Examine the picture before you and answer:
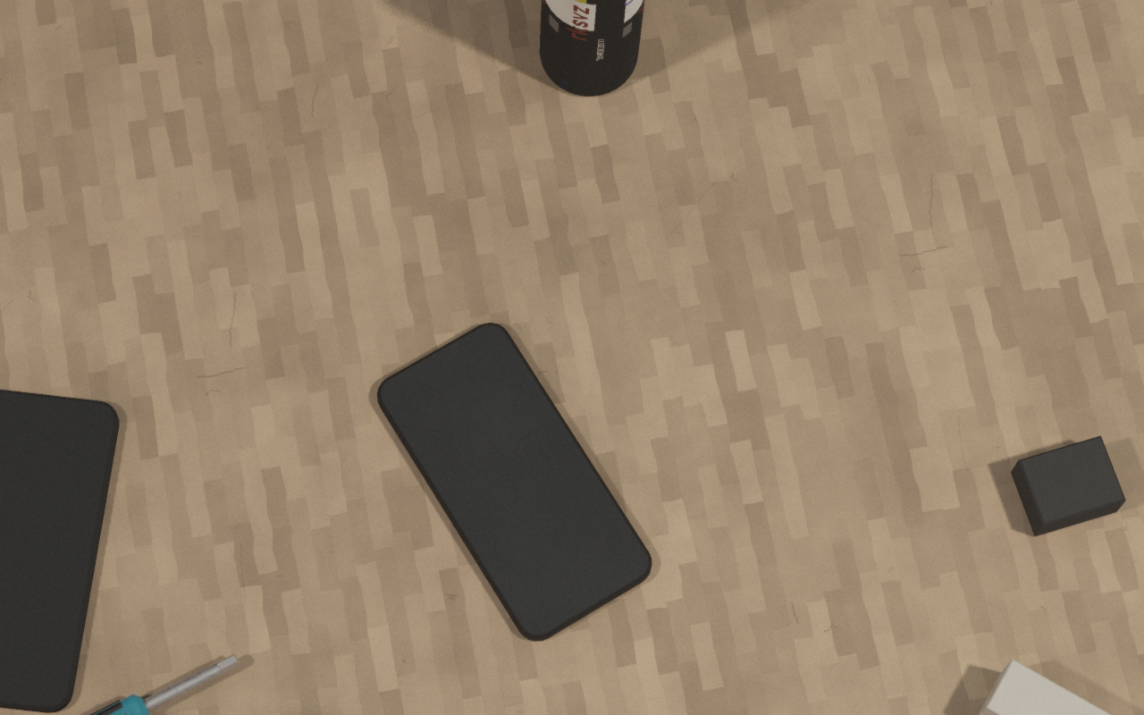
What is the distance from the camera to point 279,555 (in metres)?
1.382

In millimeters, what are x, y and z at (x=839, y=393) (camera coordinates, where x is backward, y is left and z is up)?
(-1418, -139, -19)

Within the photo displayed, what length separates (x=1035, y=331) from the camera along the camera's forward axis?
1.432 meters

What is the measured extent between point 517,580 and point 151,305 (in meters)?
0.242

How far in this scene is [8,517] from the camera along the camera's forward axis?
137.6 centimetres

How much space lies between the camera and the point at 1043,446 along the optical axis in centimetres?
141.1

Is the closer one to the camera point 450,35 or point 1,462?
point 1,462

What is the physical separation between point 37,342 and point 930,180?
0.477m

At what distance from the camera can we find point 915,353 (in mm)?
1426

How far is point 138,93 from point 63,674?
0.317 metres

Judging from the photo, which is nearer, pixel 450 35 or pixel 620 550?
pixel 620 550

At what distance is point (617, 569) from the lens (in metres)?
1.376

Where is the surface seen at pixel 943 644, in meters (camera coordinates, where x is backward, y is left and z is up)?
(-1.377, -0.187, -0.144)

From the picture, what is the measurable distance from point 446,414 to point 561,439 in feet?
0.198

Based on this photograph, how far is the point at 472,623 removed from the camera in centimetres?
137.4

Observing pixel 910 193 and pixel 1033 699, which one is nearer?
pixel 1033 699

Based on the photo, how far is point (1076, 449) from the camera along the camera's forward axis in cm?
138.6
